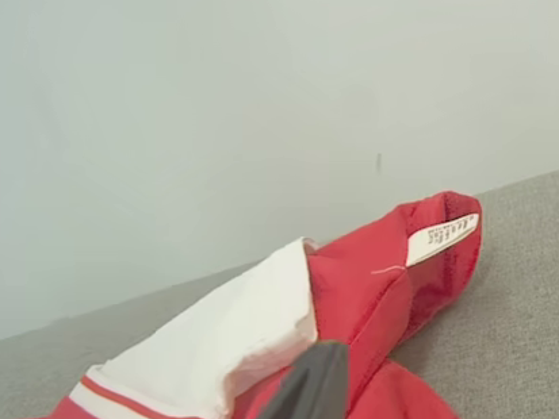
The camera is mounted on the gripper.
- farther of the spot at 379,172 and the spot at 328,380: the spot at 379,172
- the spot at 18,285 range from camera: 778 mm
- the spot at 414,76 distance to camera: 591 mm
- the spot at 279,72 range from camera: 624 mm
